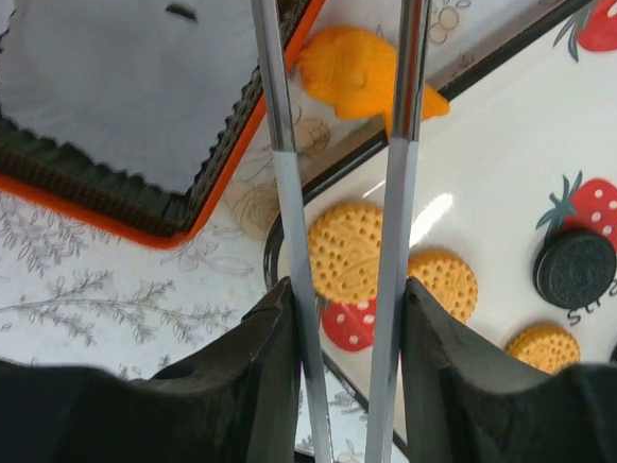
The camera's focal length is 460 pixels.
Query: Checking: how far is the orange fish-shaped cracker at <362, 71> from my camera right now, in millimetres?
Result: 178 millimetres.
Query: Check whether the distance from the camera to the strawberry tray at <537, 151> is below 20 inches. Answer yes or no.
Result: Yes.
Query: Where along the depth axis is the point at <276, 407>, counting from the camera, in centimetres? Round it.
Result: 10 centimetres.
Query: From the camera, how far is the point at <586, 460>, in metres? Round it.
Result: 0.03 metres.
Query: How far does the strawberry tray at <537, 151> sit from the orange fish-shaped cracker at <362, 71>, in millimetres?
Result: 105 millimetres.
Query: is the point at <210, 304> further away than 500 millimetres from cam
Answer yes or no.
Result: No.
